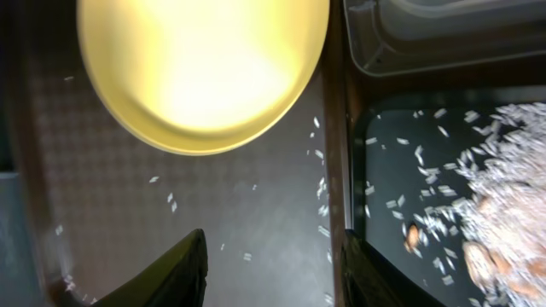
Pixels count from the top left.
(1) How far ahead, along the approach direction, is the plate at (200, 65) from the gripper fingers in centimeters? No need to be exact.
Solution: 14 centimetres.
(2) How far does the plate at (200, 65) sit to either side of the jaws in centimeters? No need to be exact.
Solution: 5 centimetres left.
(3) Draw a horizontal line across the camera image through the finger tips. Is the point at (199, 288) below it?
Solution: Yes.
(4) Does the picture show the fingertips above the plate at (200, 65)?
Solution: No.
